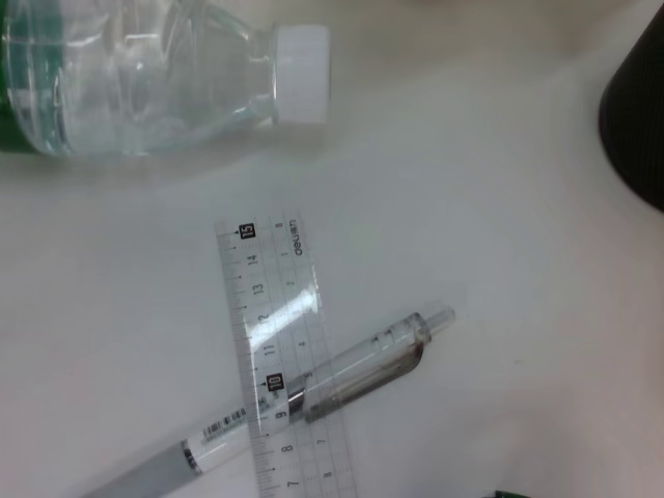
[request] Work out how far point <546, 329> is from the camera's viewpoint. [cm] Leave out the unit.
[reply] 21.4
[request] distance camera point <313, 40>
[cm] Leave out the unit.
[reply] 20.4
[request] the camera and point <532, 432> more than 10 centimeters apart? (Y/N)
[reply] Y.
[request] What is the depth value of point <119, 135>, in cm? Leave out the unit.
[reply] 21.2
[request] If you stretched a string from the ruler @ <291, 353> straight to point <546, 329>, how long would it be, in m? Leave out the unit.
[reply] 0.086
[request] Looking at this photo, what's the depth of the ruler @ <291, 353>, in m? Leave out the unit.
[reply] 0.208
